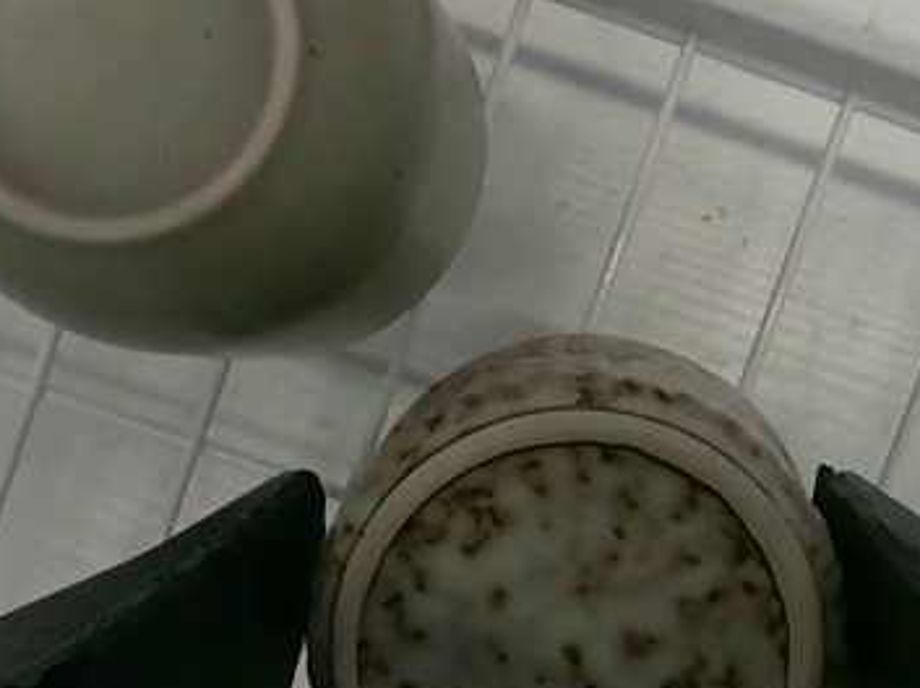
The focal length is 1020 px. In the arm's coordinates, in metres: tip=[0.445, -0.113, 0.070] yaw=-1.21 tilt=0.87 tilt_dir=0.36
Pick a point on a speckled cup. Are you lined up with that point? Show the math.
Speckled cup: pixel (577, 658)
Going straight down, the gripper lands at: (557, 548)
Error right in the picture ≈ 0.004 m
Error up in the picture ≈ -0.007 m
Picture right, in the arm's axes = (cos(yaw), sin(yaw)) = (cos(-1.21), sin(-1.21)) = (0.353, -0.936)
Picture up, in the arm's axes = (-sin(yaw), cos(yaw)) = (0.936, 0.353)
Move = error right * picture right + error up * picture up = 0.004 * (0.353, -0.936) + (-0.007) * (0.936, 0.353) = (-0.005, -0.006) m
New position = tip + move = (0.445, -0.113) + (-0.005, -0.006) = (0.440, -0.119) m
Distance to move = sqrt((-0.005)^2 + (-0.006)^2) = 0.008 m
Lined up (within 0.02 m)? 0.008 < 0.02, so yes
